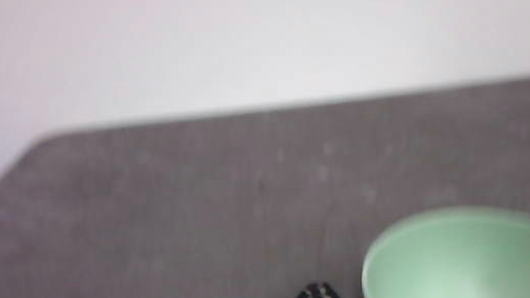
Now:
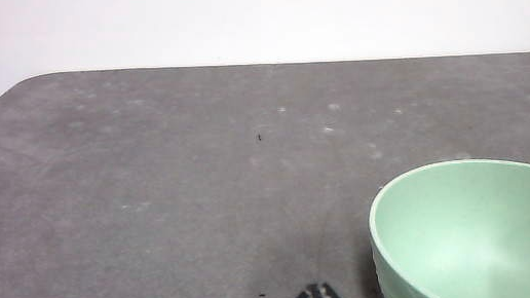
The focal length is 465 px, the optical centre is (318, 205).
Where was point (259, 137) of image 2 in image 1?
[260, 185]
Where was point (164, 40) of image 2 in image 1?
[167, 94]
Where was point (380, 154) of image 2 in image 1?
[372, 195]
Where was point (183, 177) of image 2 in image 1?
[191, 231]
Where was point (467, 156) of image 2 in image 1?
[453, 196]
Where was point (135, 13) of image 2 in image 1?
[138, 72]
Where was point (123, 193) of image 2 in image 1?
[138, 251]
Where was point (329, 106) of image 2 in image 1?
[324, 148]
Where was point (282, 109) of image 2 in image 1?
[281, 155]
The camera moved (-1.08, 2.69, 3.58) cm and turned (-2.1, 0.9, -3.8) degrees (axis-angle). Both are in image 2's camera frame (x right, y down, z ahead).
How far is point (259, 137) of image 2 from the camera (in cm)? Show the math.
Match in image 1: (260, 185)
Lens distortion: small
With the camera's turn undone = (260, 185) rotated by (2.1, -0.9, 3.8) degrees = (254, 164)
Disparity in y = 164 - 137 = 27 px
Pixels from centre = 164 - 205 = -41 px
Depth = (focal length * move down - pixels from centre * move ahead) / disparity = (465 * 2.69 - (-41) * 3.58) / 27 = (1250.85 - (-146.78)) / 27 = 1397.63 / 27 = 51.8 cm
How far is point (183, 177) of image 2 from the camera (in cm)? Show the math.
Match in image 1: (191, 231)
Lens distortion: small
With the camera's turn undone = (191, 231) rotated by (2.1, -0.9, 3.8) degrees = (182, 205)
Disparity in y = 205 - 177 = 28 px
Pixels from centre = 205 - 205 = 0 px
Depth = (focal length * move down - pixels from centre * move ahead) / disparity = (465 * 2.69 - 0 * 3.58) / 28 = (1250.85 - 0) / 28 = 1250.85 / 28 = 44.7 cm
